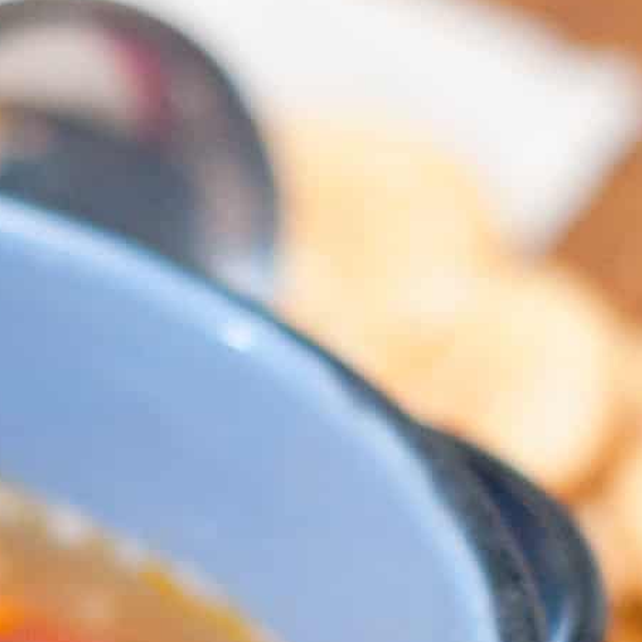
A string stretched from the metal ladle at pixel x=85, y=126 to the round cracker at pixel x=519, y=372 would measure 62 millimetres.
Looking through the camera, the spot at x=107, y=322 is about 364 millimetres away.
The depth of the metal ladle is 434 millimetres.
